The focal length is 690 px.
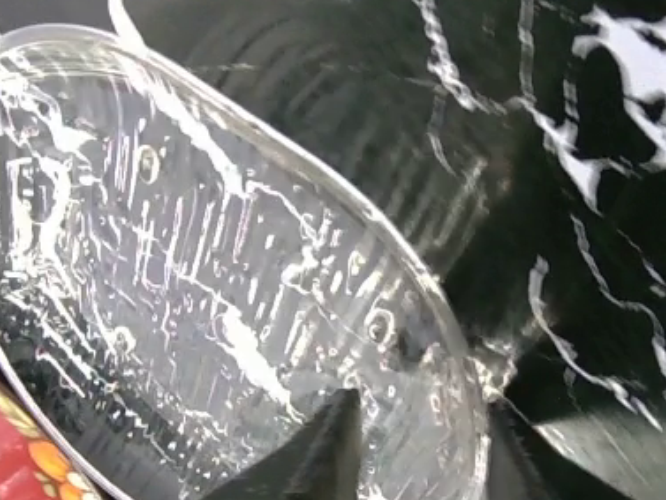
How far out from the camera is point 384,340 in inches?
6.02

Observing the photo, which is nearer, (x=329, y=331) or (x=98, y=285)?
(x=329, y=331)

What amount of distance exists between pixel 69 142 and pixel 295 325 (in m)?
0.072

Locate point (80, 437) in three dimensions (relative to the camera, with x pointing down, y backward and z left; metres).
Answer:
(0.059, -0.224, 0.079)

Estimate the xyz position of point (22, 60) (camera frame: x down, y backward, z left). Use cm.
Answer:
(-4.4, -17.9, 7.2)

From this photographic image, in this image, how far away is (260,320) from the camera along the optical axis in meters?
0.173

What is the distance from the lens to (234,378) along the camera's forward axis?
190 mm

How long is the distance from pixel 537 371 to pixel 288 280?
6.0 cm

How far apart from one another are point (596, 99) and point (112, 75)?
0.106 m

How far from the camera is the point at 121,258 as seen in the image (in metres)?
0.192

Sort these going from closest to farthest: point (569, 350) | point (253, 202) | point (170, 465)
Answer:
point (569, 350), point (253, 202), point (170, 465)

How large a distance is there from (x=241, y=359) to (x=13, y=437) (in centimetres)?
13.5

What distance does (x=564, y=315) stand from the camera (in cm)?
12.6

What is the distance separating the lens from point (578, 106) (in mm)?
109

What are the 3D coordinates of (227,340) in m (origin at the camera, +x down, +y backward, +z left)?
(0.024, -0.184, 0.027)

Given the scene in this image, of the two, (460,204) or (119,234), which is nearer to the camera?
(460,204)

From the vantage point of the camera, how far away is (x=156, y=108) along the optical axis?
160 mm

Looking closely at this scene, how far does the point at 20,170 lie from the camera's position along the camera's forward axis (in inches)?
7.81

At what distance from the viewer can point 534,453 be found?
0.100m

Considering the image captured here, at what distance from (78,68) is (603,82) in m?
0.117

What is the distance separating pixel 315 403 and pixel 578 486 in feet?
0.321

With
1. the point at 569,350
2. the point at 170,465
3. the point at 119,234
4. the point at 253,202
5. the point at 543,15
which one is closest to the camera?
the point at 543,15

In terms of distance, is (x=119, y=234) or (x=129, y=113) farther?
(x=119, y=234)
